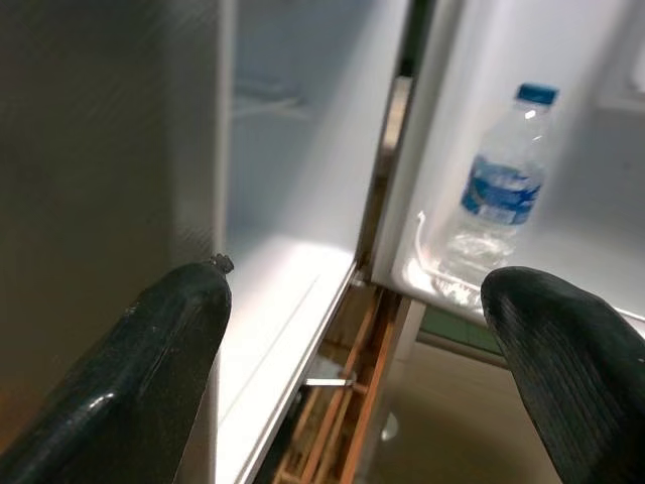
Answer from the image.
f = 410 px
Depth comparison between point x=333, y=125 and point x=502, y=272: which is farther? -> point x=333, y=125
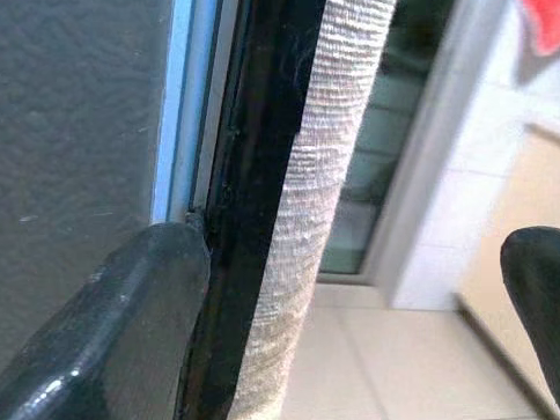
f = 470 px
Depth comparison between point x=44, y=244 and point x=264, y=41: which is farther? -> point x=44, y=244
